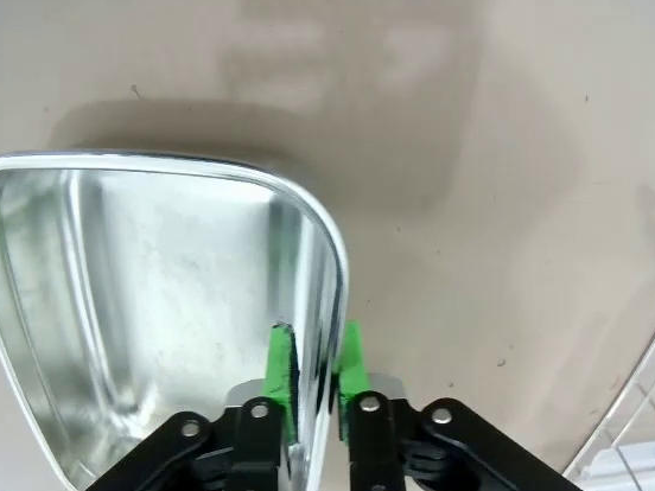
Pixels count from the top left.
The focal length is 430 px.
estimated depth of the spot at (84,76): 13.9 centimetres
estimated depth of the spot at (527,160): 14.7 centimetres
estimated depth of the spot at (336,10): 12.9 centimetres
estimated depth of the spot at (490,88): 13.7 centimetres
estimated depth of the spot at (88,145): 15.0 centimetres
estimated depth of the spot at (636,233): 15.6 centimetres
